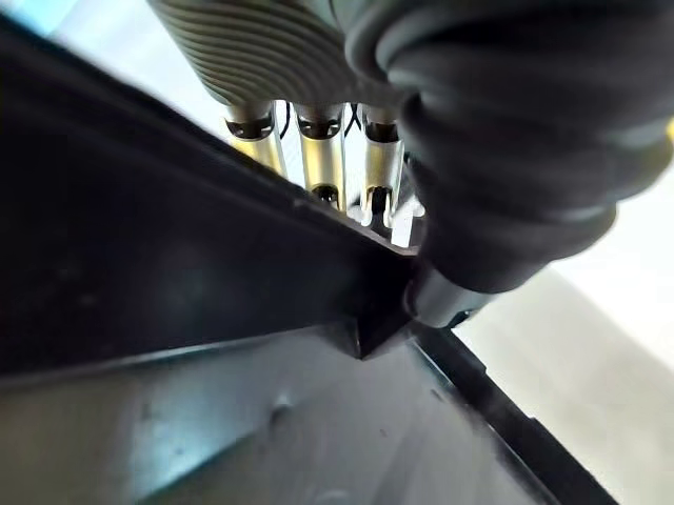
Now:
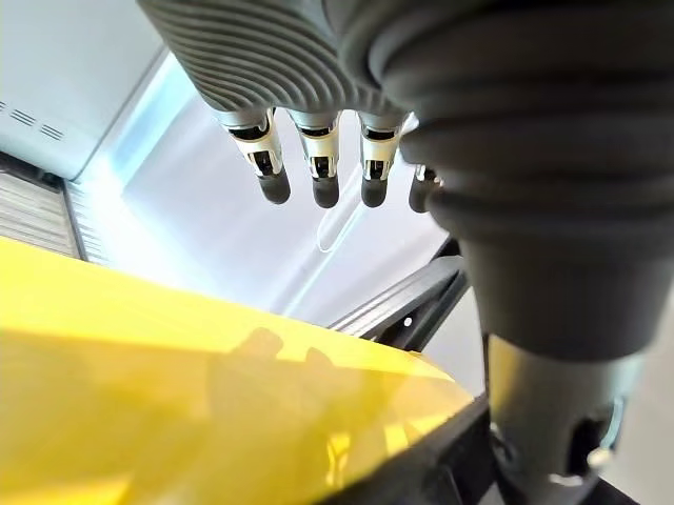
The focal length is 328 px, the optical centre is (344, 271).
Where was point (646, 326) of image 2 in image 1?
[412, 301]
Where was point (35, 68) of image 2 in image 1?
out of view
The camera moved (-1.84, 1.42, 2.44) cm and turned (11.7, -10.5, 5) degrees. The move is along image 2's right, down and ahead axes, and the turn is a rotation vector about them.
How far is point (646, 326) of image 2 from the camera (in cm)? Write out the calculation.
In image 1: (412, 301)
Lens distortion: small
Corrected for the turn = (412, 301) rotated by (-11.7, 10.5, -5) degrees = (488, 365)
Parallax in x = 488 - 646 = -158 px
Pixels from centre = 488 - 344 = 144 px
Depth = (focal length * move right - pixels from centre * move ahead) / parallax = (328 * (-1.84) - 144 * 2.44) / (-158) = (-603.52 - 351.36) / (-158) = -954.88 / (-158) = 6.0 cm
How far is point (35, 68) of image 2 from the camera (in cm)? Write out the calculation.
In image 1: out of view, so can't triangulate
Depth ≈ 147.3 cm
